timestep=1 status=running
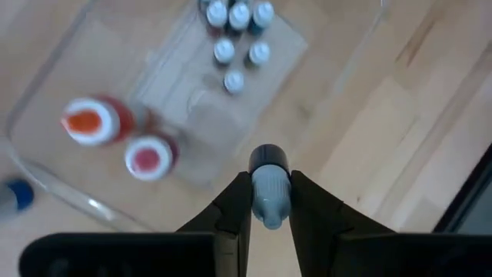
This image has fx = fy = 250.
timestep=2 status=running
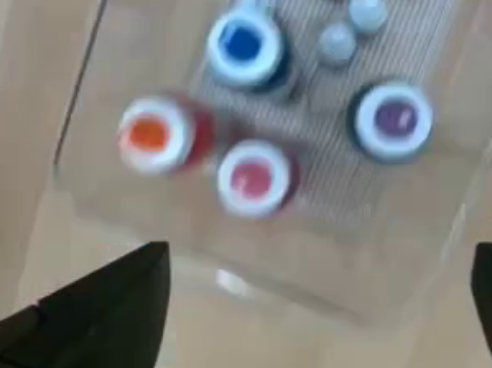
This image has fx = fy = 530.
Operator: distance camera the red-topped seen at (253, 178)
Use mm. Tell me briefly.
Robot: Maybe 200mm.
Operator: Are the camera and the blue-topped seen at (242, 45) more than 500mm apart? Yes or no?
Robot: No
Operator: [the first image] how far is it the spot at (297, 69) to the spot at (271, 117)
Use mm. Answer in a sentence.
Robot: I'd say 59mm.
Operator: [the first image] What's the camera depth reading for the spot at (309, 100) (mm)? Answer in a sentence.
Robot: That's 272mm.
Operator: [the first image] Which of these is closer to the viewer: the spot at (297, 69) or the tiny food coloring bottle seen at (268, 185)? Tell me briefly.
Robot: The tiny food coloring bottle seen at (268, 185), it seems.
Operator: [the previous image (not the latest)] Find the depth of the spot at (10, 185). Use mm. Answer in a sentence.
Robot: It's 220mm away.
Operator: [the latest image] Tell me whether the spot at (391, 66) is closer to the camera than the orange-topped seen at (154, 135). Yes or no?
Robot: No
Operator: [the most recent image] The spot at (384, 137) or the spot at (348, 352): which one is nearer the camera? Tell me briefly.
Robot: The spot at (384, 137), I think.
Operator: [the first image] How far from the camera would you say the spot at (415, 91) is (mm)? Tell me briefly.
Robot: Somewhere near 292mm.
